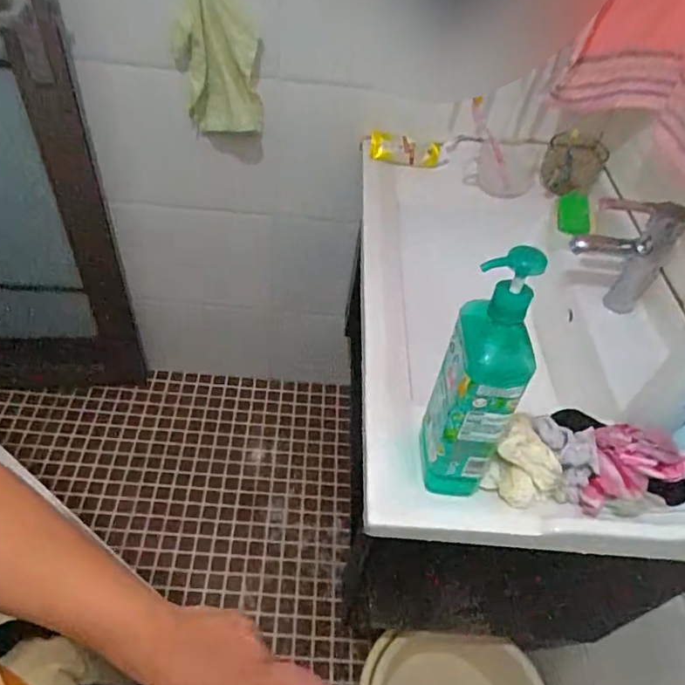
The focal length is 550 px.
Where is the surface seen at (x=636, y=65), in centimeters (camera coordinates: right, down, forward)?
(47.2, -44.6, 93.6)

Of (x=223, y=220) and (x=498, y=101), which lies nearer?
(x=498, y=101)

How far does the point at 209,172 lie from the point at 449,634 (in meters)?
1.156

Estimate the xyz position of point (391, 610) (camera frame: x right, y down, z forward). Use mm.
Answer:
(113, 627, 1272)

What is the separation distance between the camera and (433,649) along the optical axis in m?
1.189

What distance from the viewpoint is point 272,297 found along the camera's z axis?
5.286 ft

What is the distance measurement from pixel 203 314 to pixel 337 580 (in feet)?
2.745

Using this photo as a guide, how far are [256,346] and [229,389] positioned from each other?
15.6cm

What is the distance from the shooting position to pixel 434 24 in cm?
84.2

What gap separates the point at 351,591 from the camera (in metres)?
1.303

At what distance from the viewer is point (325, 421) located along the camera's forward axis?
1.642 meters

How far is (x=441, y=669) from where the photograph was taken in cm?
116.0

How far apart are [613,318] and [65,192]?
1.172 meters

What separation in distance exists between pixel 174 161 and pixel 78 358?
748 millimetres

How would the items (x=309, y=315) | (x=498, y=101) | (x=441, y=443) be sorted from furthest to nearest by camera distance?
(x=309, y=315)
(x=498, y=101)
(x=441, y=443)

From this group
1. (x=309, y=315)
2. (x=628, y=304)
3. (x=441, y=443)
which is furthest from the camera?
(x=309, y=315)

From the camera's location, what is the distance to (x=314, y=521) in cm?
142.9

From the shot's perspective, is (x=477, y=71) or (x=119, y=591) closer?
(x=119, y=591)

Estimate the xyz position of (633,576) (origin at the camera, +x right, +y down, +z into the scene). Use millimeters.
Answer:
(589, 477, 1133)

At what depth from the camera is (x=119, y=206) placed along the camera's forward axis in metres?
1.414

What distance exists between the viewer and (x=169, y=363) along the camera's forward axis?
5.640ft

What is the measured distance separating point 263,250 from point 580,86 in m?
0.814
